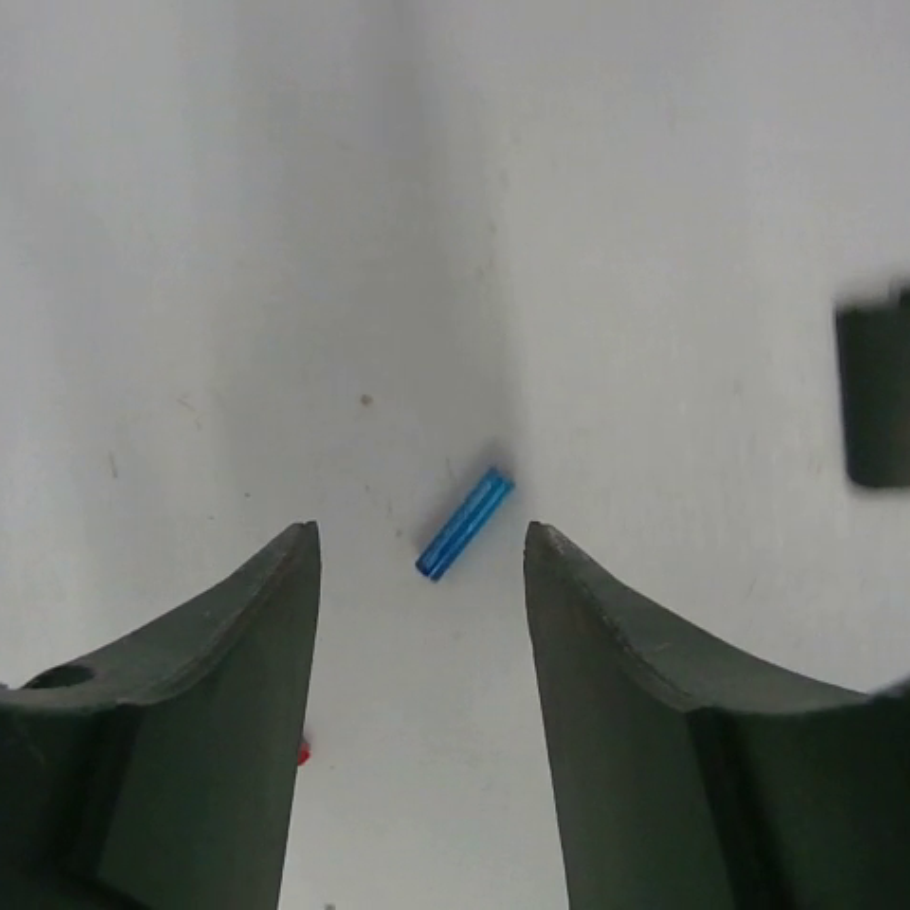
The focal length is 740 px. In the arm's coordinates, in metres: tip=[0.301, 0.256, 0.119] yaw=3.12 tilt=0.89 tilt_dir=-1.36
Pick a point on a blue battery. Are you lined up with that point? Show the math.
Blue battery: at (471, 516)
Where the gripper would land if lowered straight down: (509, 501)
Error right in the image: about -0.013 m
Error up in the image: about -0.004 m
Image right, in the arm's axes = (cos(yaw), sin(yaw)) = (cos(3.12), sin(3.12)) = (-1.000, 0.022)
Image up, in the arm's axes = (-sin(yaw), cos(yaw)) = (-0.022, -1.000)
Move = error right * image right + error up * image up = -0.013 * (-1.000, 0.022) + (-0.004) * (-0.022, -1.000) = (0.013, 0.004) m
Target = tip + move = (0.301, 0.256) + (0.013, 0.004) = (0.314, 0.260) m
Distance to move = sqrt(0.013^2 + 0.004^2) = 0.014 m
Lined up (within 0.02 m)? 0.014 < 0.02, so yes
